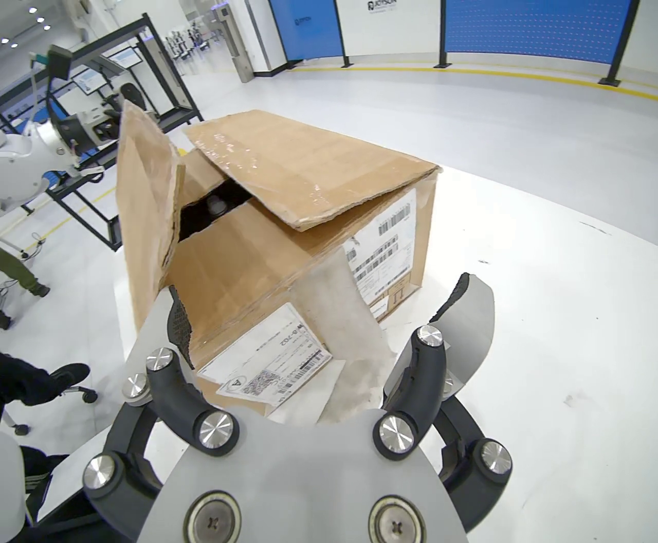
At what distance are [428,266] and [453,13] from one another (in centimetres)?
308.4

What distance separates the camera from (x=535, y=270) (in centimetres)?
26.8

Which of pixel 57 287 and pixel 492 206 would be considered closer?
pixel 492 206

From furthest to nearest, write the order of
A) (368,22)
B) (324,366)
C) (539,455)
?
1. (368,22)
2. (324,366)
3. (539,455)

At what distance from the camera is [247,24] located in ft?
11.91

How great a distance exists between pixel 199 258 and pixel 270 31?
5212 mm

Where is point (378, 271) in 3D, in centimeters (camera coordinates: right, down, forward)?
(5.6, 0.4, 22.6)

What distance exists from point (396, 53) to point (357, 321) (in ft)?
11.90

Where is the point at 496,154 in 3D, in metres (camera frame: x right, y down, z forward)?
(1.076, -0.674, 1.391)

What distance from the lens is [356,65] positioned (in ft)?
10.32

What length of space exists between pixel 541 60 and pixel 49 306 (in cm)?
442.5

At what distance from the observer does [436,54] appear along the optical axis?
7.780ft

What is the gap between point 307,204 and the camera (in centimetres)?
17.7

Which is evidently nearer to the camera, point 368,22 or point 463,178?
point 463,178

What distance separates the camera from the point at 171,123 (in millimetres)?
1178

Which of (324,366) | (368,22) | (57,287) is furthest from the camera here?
(368,22)

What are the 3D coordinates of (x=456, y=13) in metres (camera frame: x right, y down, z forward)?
(1.284, -2.298, 1.982)

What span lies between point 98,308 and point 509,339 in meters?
2.17

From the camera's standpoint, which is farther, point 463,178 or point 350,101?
point 350,101

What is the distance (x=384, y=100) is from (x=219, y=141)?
8.210ft

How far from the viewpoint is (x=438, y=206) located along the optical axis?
364 mm

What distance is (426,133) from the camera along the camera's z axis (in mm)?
1714

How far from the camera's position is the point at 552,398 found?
19.9 cm
